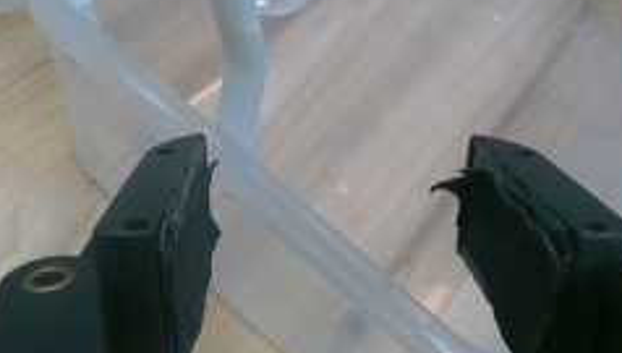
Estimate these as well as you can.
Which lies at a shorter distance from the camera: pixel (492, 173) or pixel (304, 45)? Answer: pixel (492, 173)
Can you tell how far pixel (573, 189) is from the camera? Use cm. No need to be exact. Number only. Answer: 9
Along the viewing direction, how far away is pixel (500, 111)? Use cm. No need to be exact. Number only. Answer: 31
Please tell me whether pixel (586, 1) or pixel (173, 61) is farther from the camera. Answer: pixel (586, 1)
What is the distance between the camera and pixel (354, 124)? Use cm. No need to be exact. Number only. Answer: 28
